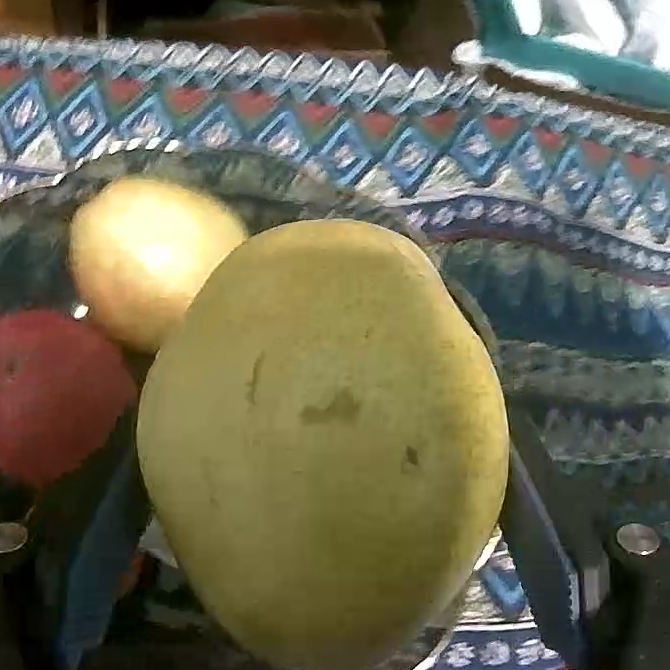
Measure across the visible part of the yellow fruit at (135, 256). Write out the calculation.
True size ≈ 6.3 cm
Opposite edges: (89, 314), (190, 188)
Size in pixels = √((190 - 89)² + (314 - 188)²) = 161 px
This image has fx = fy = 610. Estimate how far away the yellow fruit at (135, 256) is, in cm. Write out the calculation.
Depth = focal length · true size / size in pixels = 610 · 6.3 / 161 = 23.9 cm
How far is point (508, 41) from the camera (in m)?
0.459
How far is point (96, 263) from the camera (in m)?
0.220
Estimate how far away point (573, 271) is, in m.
0.304
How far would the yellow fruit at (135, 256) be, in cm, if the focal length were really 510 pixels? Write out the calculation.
Depth = focal length · true size / size in pixels = 510 · 6.3 / 161 = 20.0 cm
